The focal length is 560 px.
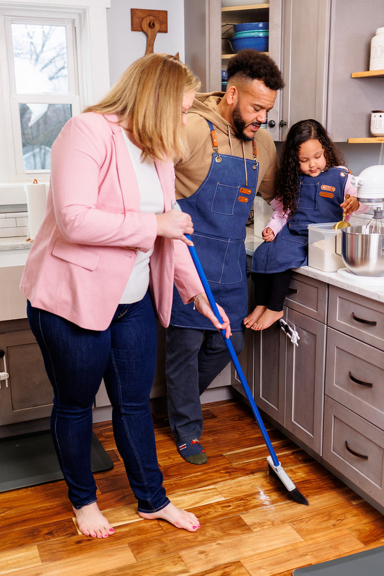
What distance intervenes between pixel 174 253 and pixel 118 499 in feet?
3.12

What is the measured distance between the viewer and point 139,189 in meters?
1.56

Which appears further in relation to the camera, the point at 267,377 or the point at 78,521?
the point at 267,377

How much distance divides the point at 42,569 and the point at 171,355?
3.12 feet

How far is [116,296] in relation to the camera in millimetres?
1562

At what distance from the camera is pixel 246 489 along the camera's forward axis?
210 centimetres

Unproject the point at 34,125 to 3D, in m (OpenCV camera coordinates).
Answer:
(-0.83, -0.85, 2.96)

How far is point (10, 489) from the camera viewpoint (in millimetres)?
2117

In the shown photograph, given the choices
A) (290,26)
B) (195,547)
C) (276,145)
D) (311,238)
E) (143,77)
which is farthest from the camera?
(276,145)

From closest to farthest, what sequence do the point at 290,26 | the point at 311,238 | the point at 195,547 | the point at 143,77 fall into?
the point at 143,77
the point at 195,547
the point at 311,238
the point at 290,26

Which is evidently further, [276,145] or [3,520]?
[276,145]

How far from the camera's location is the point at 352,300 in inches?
74.5

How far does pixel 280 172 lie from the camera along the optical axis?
2.30 metres

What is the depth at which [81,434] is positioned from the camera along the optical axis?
5.67ft

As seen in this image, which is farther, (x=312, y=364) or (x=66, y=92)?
(x=66, y=92)

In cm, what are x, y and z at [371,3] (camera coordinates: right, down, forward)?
(76, -120, 236)

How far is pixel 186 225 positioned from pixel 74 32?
189 cm

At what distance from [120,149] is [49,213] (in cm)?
27

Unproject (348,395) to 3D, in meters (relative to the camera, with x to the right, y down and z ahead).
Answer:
(0.54, 0.37, 1.95)

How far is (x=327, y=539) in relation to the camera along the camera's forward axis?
5.96 ft

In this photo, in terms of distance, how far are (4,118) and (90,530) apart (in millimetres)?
2040

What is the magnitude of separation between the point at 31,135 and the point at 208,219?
1.31 metres

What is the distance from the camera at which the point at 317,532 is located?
1.85 metres
